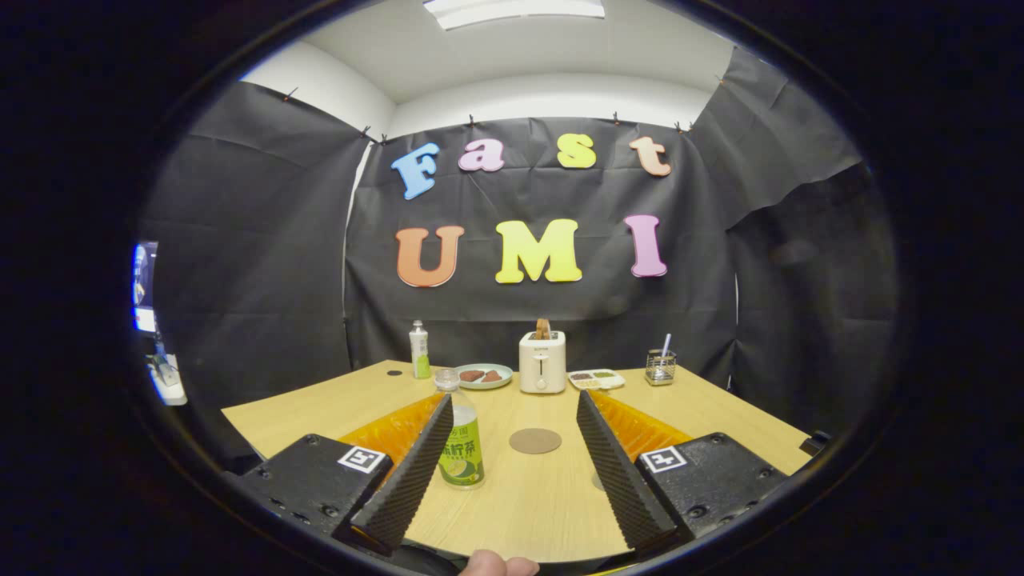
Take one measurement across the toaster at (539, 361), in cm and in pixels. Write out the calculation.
Real size ≈ 11.8 cm
Edge pixels: (519, 362), (565, 361)
Size in pixels = √((565 − 519)² + (362 − 361)²) = 46 px
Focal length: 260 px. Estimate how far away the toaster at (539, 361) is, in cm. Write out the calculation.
Depth = focal length × real size ÷ size in pixels = 260 × 11.8 ÷ 46 = 66.7 cm
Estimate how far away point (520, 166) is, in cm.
100.5
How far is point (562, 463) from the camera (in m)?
0.30
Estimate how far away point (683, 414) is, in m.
0.41
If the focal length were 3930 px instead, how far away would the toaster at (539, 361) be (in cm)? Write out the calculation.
Depth = focal length × real size ÷ size in pixels = 3930 × 11.8 ÷ 46 = 1008.1 cm
